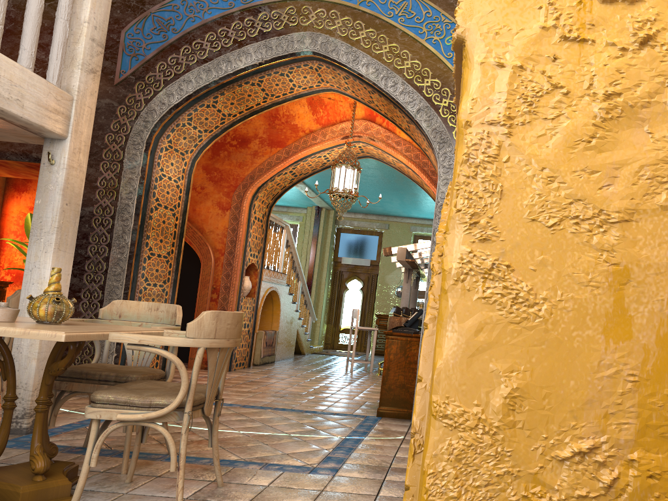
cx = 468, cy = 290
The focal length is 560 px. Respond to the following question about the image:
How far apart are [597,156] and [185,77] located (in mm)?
7292

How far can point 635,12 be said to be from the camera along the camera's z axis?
3.28ft

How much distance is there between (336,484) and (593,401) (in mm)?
3433

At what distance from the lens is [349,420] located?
638 centimetres

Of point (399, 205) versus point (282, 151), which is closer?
point (282, 151)

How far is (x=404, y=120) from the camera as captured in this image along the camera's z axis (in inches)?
289

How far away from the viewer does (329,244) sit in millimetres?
17466

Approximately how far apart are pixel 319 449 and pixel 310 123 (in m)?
6.93

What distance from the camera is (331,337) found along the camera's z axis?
17757 millimetres

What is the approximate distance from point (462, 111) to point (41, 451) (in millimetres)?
3509

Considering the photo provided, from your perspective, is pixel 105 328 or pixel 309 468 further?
pixel 309 468

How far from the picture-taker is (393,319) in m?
11.2

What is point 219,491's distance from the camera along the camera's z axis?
3603mm

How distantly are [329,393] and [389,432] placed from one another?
2784mm

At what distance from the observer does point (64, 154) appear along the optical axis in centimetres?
467

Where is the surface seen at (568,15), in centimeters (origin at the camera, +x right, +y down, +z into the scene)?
(17, -49, 100)

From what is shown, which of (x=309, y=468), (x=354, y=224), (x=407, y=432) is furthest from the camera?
(x=354, y=224)

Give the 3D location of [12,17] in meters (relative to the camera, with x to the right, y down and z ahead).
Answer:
(-5.73, -3.39, 6.91)

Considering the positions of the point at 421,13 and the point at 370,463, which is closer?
the point at 370,463

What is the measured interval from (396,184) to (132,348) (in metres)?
10.9

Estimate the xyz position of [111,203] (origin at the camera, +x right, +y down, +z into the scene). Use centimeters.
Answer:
(-438, -106, 679)

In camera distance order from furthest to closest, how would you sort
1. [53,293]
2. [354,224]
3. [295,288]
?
[354,224], [295,288], [53,293]

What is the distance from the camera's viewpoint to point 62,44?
4528 millimetres
